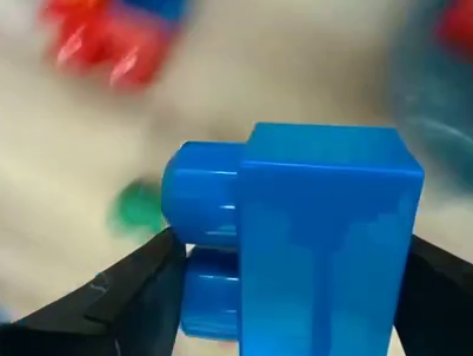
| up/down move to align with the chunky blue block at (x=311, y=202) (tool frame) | 0.9 in up. |
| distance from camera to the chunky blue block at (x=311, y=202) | 3.1 in. |
